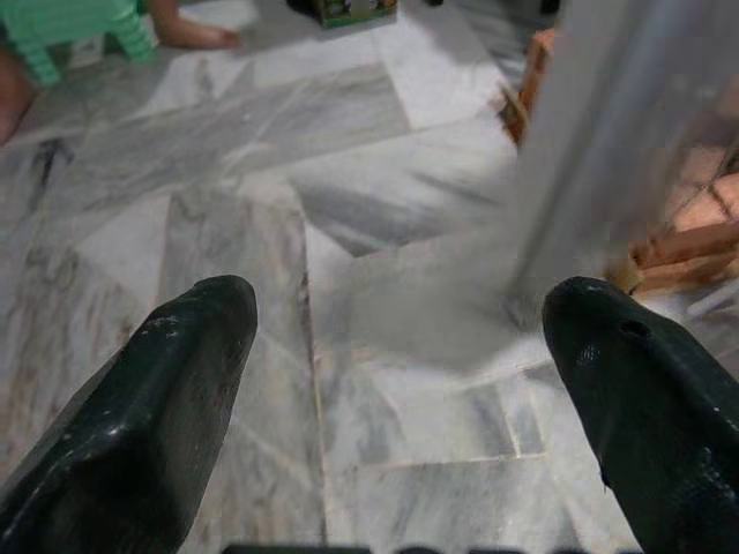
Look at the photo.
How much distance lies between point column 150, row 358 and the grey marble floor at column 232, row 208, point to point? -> Around 99 centimetres
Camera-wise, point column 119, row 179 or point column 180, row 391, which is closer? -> Point column 180, row 391
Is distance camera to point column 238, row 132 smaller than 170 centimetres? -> Yes
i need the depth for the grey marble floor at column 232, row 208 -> Around 100 centimetres
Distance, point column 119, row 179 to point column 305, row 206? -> Around 45 centimetres
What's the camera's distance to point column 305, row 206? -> Around 99 centimetres
